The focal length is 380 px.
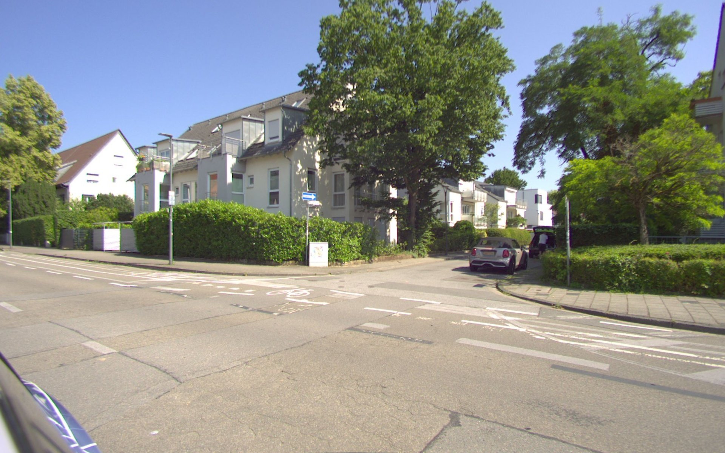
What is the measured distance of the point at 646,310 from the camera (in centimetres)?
734

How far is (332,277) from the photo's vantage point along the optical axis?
45.2ft

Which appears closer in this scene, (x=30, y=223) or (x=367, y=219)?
(x=367, y=219)

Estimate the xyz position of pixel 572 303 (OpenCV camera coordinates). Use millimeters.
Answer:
(4767, 1675, 8319)

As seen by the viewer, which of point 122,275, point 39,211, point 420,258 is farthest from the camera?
point 39,211

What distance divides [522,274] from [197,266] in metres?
14.0

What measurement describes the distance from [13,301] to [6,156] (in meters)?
48.6

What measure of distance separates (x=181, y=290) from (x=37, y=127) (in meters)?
51.1

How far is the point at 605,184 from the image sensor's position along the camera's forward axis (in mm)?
12468

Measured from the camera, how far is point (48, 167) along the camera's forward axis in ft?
146

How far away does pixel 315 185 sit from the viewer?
2415 centimetres

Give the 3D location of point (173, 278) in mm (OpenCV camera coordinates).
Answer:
(-6295, 1777, 12958)

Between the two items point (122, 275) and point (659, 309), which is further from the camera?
point (122, 275)

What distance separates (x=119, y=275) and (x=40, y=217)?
95.3ft

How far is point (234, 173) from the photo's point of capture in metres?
24.6

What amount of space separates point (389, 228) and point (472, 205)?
23.2 m

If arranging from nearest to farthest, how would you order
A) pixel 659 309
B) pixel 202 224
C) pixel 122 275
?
pixel 659 309 → pixel 122 275 → pixel 202 224

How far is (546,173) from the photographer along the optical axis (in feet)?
84.1

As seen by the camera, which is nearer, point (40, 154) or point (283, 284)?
point (283, 284)

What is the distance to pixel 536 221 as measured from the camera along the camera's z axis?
70157 mm

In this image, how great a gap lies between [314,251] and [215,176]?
46.3ft

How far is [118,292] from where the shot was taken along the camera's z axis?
9697 millimetres

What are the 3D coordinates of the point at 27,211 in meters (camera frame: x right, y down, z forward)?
(-35.29, -1.42, 40.38)
